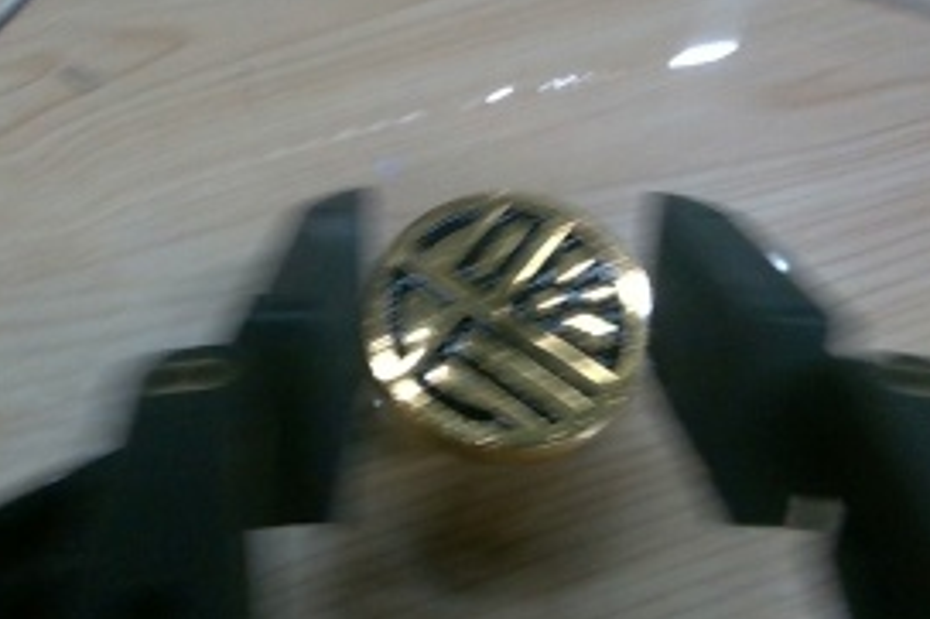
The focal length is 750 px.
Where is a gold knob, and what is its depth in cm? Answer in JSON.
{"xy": [507, 299], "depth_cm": 8.8}
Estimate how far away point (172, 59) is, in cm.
15.2
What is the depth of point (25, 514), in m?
0.06
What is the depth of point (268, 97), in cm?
14.7
